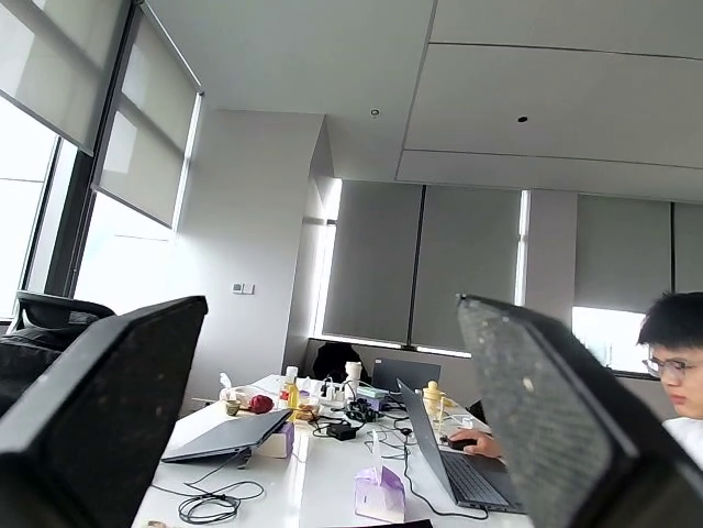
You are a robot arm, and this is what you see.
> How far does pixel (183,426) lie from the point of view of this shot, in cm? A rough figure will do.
103 cm
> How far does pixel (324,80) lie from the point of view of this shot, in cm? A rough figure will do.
228 cm
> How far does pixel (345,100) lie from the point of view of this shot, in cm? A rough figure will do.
243 cm
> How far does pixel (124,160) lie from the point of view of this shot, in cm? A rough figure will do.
198 cm
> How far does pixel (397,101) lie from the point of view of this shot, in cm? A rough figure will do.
239 cm
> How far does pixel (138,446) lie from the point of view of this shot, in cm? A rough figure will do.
7 cm
